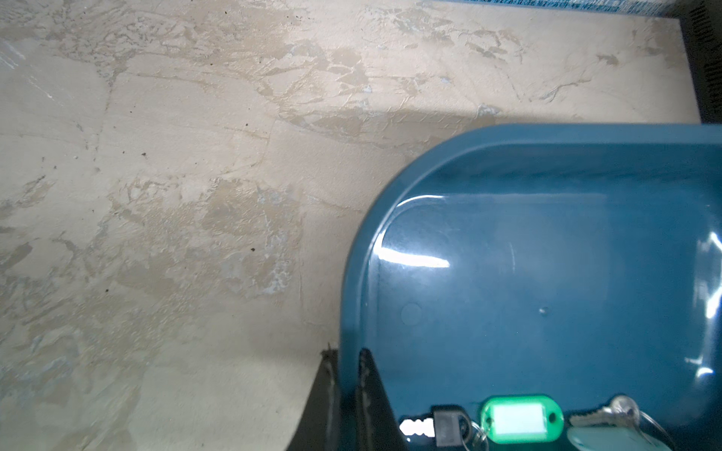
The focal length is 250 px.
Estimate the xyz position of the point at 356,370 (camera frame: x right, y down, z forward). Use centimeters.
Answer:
(0.2, 4.4, 7.8)

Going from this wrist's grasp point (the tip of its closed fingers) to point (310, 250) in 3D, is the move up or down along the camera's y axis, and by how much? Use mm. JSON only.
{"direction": "up", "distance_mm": 30}

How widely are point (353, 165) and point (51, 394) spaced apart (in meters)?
0.225

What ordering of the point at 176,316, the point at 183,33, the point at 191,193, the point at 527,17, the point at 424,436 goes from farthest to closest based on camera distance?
the point at 527,17 > the point at 183,33 > the point at 191,193 > the point at 176,316 > the point at 424,436

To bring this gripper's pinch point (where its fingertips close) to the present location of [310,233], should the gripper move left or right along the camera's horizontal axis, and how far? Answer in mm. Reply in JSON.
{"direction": "left", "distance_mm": 29}

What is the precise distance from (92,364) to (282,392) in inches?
4.43

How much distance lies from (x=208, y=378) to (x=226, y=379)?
0.011 m

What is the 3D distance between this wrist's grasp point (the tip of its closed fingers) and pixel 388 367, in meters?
0.056

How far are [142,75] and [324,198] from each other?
19.4cm

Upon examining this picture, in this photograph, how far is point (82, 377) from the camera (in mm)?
146

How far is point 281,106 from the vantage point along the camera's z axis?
0.710 ft

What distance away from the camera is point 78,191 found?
0.182 meters

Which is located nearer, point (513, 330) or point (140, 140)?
point (513, 330)

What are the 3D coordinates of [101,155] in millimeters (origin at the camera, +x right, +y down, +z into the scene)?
(-190, -45, 193)

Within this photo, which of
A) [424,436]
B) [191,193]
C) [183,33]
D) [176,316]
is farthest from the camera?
[183,33]

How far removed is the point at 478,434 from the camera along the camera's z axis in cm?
13.6

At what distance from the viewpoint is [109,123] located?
202 millimetres

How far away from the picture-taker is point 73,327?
0.154 meters

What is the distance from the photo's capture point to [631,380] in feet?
0.477

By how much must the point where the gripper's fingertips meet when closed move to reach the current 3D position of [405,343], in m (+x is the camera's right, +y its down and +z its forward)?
(0.031, 0.014, 0.045)

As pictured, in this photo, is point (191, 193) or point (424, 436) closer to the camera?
point (424, 436)

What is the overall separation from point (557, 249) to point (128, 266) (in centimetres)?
26.8

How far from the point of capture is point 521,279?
145 mm

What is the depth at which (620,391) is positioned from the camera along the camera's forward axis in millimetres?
144

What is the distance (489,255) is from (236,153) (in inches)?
7.47

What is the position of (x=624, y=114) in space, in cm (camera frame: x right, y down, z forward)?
(25.8, -9.2, 23.7)
